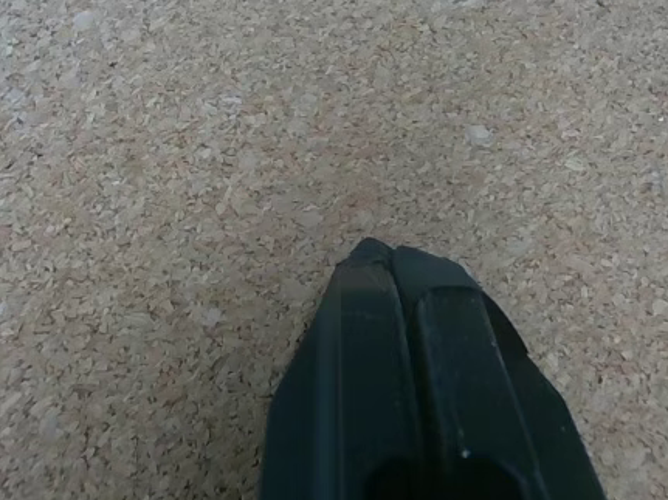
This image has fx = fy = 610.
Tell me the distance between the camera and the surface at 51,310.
I'd estimate 4.0 inches.
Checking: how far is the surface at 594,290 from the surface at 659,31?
Just about 2.6 inches.
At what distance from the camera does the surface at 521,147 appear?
4.6 inches, roughly.
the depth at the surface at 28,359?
Approximately 3.9 inches.
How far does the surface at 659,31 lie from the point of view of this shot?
That's 5.1 inches.
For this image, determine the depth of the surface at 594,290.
It's 4.1 inches away.
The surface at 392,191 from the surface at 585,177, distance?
It comes to 1.4 inches.
